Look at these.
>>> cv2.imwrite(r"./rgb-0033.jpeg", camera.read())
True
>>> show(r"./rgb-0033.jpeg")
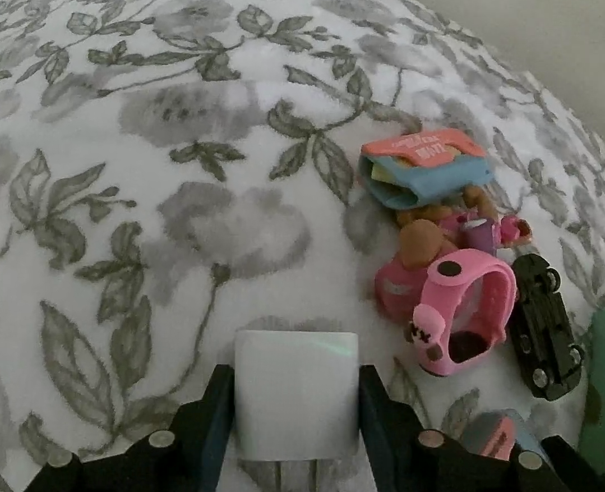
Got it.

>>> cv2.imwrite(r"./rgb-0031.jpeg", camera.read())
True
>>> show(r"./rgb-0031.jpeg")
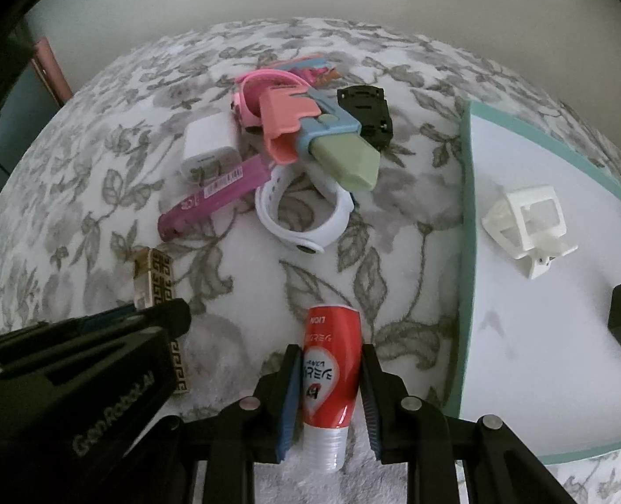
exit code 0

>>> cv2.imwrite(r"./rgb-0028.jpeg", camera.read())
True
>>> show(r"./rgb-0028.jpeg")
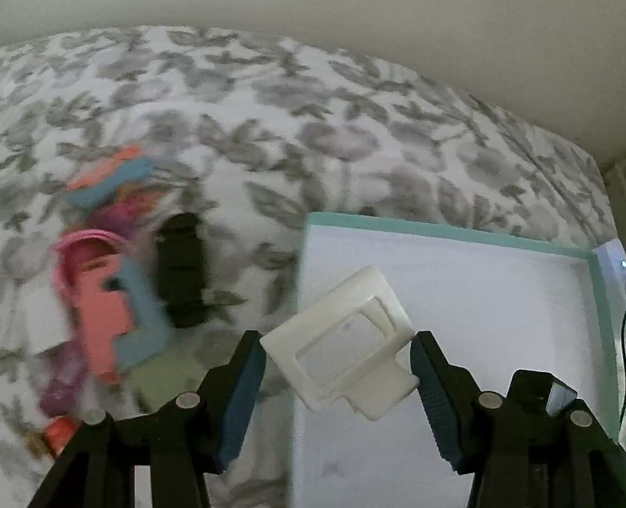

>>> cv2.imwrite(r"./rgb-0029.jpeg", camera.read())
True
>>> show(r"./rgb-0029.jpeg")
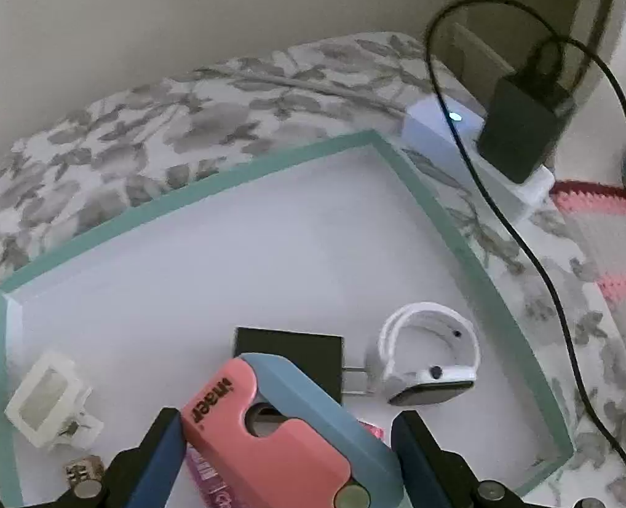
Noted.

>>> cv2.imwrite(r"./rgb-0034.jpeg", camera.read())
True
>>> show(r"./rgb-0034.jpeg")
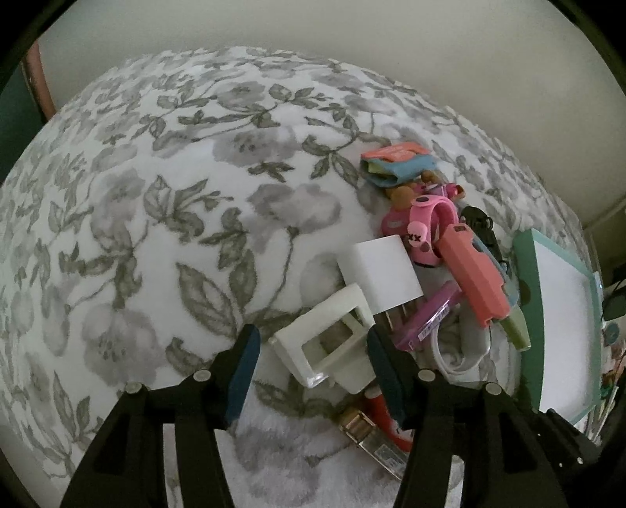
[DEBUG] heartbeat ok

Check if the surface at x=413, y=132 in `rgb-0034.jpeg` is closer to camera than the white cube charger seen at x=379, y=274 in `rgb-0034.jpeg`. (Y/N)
N
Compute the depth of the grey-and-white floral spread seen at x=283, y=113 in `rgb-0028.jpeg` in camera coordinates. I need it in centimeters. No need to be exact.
Approx. 28 centimeters
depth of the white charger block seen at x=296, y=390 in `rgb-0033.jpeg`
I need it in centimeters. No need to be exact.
Approx. 10 centimeters
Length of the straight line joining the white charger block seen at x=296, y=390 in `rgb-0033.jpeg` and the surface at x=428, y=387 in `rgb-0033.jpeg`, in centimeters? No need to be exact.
Approx. 7 centimeters
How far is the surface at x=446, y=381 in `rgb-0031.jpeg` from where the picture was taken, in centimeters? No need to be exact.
Approx. 11 centimeters
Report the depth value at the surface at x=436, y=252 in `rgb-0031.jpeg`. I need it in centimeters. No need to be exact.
Approx. 14 centimeters
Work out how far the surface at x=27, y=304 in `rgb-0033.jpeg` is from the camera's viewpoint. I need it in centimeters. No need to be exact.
Approx. 12 centimeters
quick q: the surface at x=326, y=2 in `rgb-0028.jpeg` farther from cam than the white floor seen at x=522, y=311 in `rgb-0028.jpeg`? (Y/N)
Y
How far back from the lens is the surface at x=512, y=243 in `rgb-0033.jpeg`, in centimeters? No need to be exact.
Approx. 14 centimeters
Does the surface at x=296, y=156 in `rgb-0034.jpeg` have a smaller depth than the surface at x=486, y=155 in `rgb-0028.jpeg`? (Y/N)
Y
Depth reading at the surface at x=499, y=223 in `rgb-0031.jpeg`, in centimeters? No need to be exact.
Approx. 13 centimeters
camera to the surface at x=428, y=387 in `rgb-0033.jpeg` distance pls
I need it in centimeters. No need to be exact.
Approx. 14 centimeters
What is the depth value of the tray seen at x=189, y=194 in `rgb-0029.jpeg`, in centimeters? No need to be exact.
Approx. 24 centimeters
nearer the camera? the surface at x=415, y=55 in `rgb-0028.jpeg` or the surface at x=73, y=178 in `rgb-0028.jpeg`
The surface at x=73, y=178 in `rgb-0028.jpeg`
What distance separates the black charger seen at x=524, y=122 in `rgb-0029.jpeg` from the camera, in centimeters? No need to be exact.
Approx. 19 centimeters
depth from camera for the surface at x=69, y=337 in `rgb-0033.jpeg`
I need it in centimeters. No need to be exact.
Approx. 12 centimeters
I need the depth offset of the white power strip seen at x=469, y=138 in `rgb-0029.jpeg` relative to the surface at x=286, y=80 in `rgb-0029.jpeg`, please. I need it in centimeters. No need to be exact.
Approx. -9 centimeters
